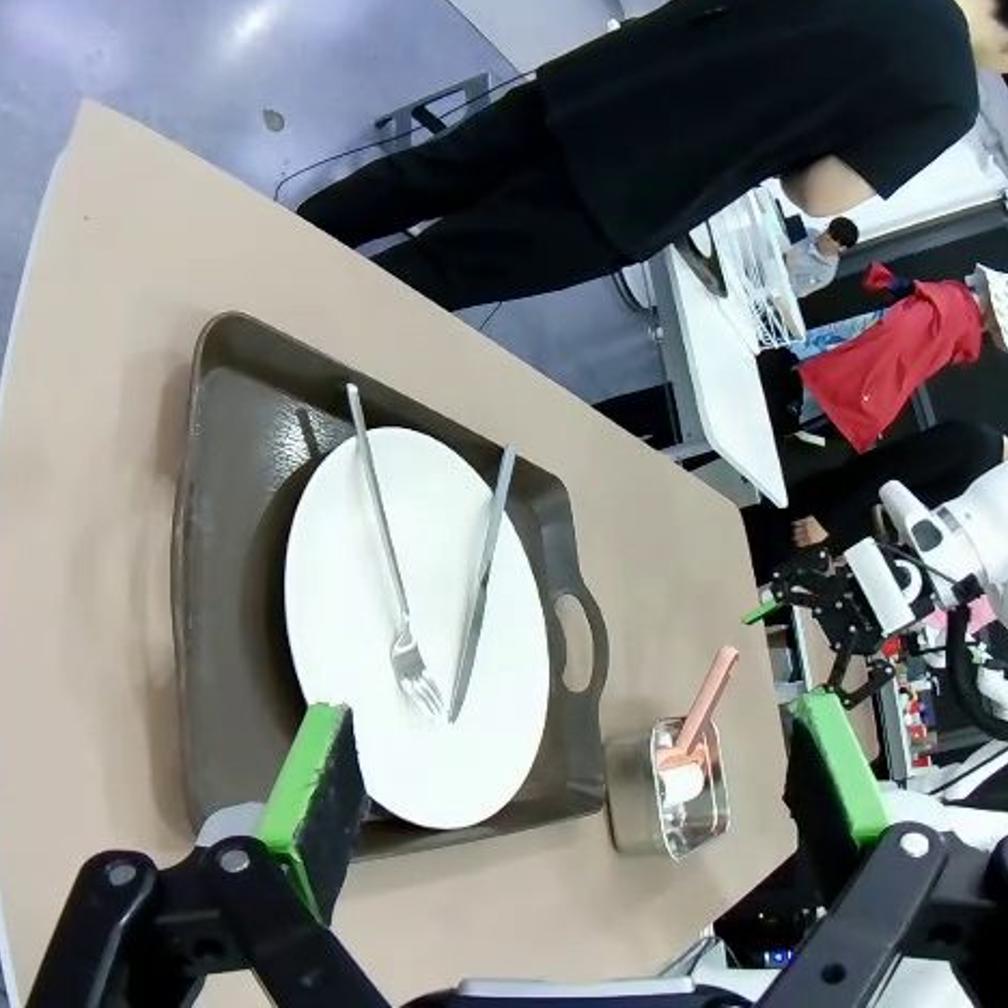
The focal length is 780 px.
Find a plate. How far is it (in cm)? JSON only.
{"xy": [341, 623], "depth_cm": 42.3}
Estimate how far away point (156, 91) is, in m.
1.444
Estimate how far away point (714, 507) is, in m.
1.174
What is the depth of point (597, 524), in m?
0.788
